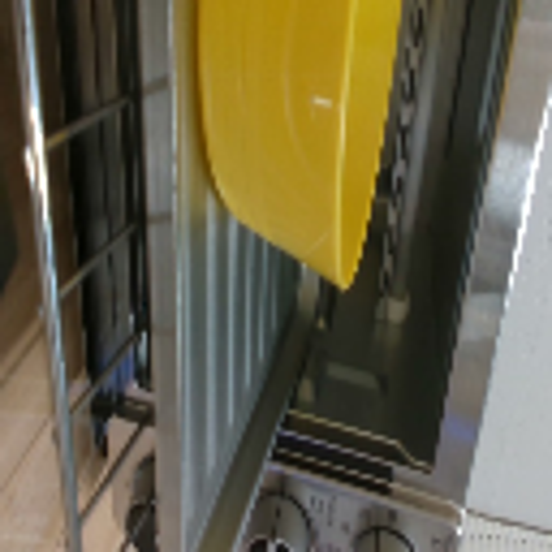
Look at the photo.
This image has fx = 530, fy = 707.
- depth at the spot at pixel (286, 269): 30.5 cm.
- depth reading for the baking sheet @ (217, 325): 20.2 cm.
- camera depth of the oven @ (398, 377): 32.4 cm.
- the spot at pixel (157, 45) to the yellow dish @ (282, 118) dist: 3.5 cm.
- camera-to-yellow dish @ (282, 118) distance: 13.8 cm.
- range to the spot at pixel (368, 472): 28.9 cm.
